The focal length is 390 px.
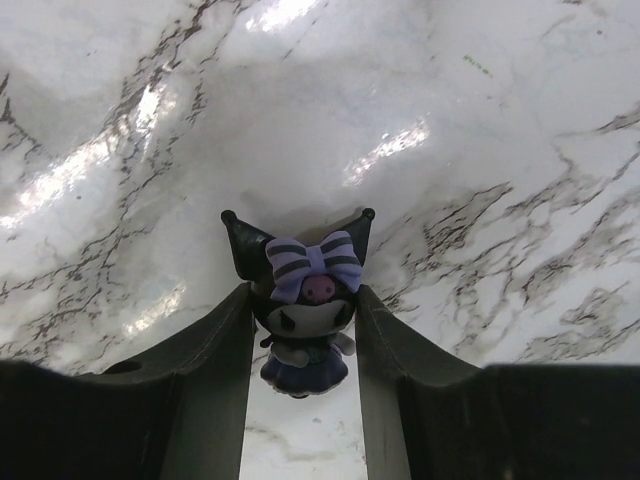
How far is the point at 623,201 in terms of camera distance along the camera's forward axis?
6.60 inches

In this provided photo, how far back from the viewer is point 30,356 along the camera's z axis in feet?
0.492

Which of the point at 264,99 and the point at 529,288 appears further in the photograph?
the point at 529,288

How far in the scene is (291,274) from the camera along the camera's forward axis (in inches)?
4.63

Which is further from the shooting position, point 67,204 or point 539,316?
point 539,316

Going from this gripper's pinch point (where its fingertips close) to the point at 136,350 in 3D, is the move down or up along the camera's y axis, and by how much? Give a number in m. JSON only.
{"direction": "down", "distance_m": 0.024}

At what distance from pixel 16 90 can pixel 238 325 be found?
0.318 feet

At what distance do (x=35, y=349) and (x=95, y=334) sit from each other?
2.3 centimetres

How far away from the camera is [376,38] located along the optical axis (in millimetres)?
126

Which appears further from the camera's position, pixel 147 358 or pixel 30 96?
pixel 30 96

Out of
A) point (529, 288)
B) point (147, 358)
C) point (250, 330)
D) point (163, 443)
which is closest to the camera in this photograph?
point (163, 443)

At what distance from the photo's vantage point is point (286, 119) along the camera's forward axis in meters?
0.131

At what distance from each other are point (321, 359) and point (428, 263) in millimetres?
62

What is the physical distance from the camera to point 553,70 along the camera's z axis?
14.0 cm

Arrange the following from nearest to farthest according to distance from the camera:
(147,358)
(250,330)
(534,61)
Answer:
1. (147,358)
2. (250,330)
3. (534,61)

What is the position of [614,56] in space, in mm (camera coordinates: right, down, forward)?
(106, -69, 141)

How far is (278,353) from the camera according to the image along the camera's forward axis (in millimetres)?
133

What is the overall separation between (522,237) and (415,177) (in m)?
0.058

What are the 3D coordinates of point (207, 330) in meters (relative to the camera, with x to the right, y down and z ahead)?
(-0.029, 0.021, 0.098)

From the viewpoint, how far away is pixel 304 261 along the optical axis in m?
0.119

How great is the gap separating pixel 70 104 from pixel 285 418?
154 millimetres

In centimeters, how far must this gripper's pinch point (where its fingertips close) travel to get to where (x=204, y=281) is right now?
3.9

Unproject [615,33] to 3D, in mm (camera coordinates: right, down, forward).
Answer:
(104, -75, 138)

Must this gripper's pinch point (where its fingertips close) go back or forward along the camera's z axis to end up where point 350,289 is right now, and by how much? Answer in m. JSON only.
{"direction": "back", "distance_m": 0.023}

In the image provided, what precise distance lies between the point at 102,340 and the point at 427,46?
0.529 ft

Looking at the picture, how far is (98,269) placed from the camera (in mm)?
141

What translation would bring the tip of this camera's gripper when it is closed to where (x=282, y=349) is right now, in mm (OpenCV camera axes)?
(-7, 17, -17)
